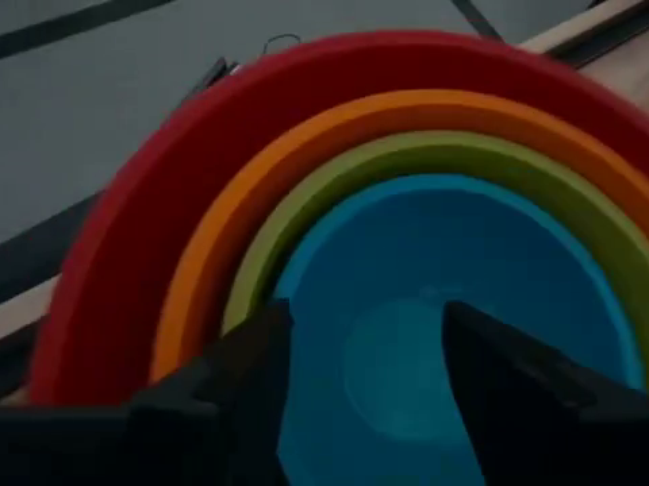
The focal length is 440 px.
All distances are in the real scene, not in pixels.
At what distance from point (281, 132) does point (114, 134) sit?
3.437 feet

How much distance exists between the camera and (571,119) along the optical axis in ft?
0.559

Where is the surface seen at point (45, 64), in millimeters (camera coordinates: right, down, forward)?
(-701, -450, 1112)

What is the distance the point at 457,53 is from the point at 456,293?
9.7cm

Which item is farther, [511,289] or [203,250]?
[511,289]

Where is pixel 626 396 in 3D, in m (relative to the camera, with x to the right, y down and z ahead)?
(0.042, 0.021, 0.059)

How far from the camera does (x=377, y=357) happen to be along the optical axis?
180mm

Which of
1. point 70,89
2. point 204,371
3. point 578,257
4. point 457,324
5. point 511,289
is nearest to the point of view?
point 204,371

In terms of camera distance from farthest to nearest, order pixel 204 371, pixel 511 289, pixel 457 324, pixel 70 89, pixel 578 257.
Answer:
1. pixel 70 89
2. pixel 511 289
3. pixel 578 257
4. pixel 457 324
5. pixel 204 371

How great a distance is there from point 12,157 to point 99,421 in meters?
1.214

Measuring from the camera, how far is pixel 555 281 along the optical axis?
0.537ft

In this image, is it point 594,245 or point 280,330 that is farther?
point 594,245

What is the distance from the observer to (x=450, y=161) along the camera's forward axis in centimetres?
17.0

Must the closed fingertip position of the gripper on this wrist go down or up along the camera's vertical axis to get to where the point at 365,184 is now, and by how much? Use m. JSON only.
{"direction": "up", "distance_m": 0.042}

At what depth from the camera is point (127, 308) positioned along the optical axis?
134 mm

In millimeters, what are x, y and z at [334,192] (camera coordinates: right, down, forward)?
(4, -18, 155)

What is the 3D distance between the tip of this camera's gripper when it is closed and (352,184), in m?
0.064

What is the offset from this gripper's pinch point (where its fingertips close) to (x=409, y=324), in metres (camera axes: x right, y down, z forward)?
(0.023, 0.015, 0.077)

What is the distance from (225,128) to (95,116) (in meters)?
1.098

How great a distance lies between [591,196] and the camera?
0.165 metres

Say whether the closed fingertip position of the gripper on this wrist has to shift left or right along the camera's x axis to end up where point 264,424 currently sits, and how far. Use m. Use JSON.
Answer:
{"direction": "left", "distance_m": 0.024}

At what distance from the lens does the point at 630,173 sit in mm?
167

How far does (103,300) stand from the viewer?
125 mm

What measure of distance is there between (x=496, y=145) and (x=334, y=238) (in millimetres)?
76

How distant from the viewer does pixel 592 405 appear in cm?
5.7

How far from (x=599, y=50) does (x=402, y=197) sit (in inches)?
11.33

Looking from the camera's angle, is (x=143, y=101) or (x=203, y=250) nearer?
(x=203, y=250)
